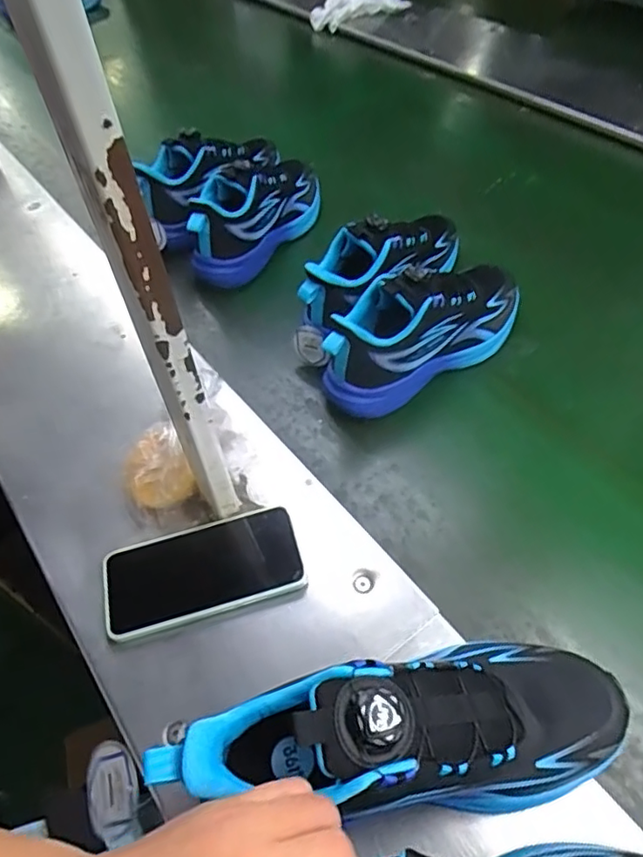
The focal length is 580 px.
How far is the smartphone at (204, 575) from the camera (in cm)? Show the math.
Edges: (104, 601), (297, 544)
Actual span across the line of sight ~ 16.8 cm
Span in pixels = sqrt((297 - 104)**2 + (601 - 544)**2) = 201 px
Distance from the camera = focal length * actual span / span in pixels = 580 * 16.8 / 201 = 48.5 cm
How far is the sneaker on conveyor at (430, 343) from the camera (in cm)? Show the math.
Edges: (322, 387), (513, 280)
Actual span across the line of sight ~ 23.1 cm
Span in pixels = sqrt((513 - 322)**2 + (387 - 280)**2) = 219 px
Distance from the camera = focal length * actual span / span in pixels = 580 * 23.1 / 219 = 61.2 cm
